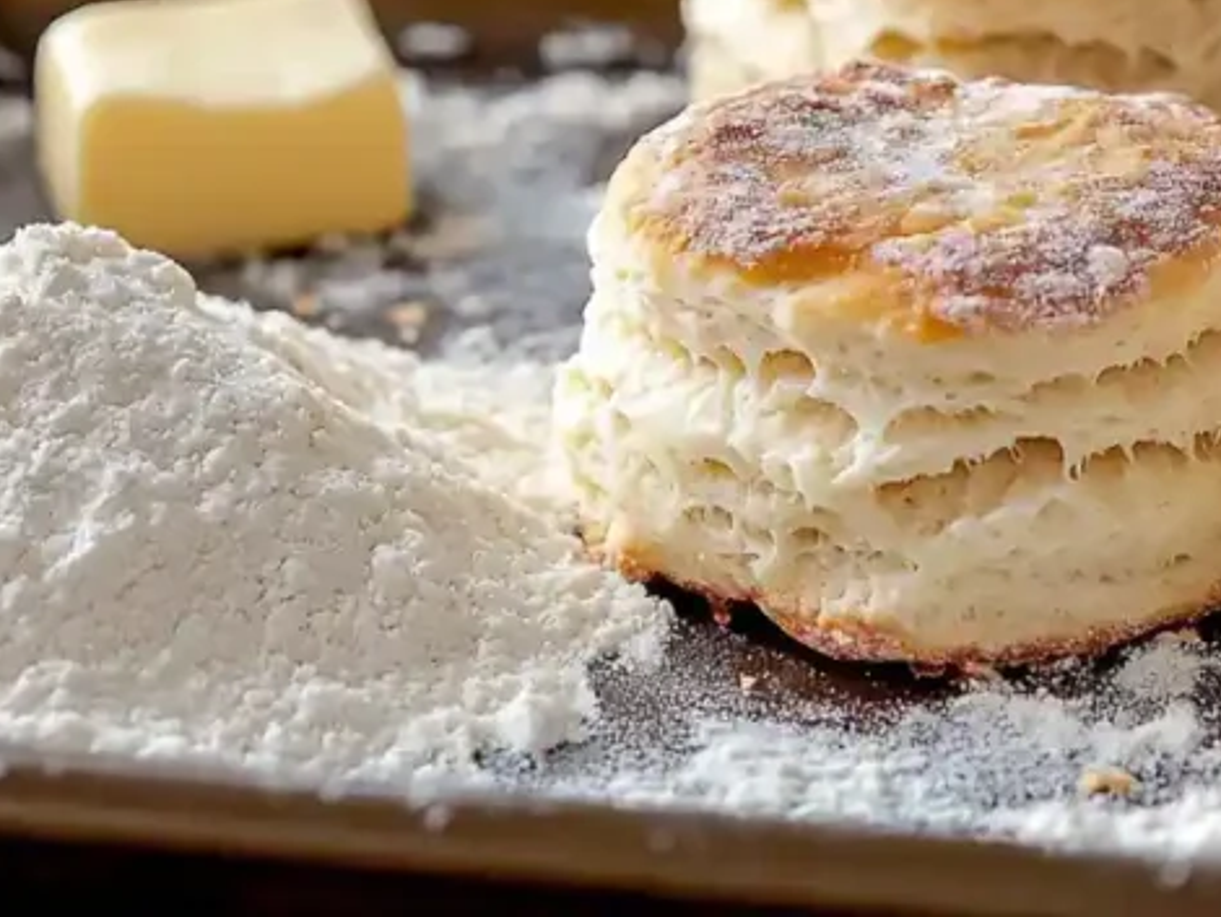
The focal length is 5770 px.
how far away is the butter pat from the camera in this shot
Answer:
60.7 cm.
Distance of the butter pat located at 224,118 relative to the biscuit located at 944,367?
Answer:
11.3 cm.
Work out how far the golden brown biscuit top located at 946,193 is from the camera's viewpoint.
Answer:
54.2 cm.
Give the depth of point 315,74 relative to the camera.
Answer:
61.6 cm.
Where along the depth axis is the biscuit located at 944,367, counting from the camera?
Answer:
52.4 cm.
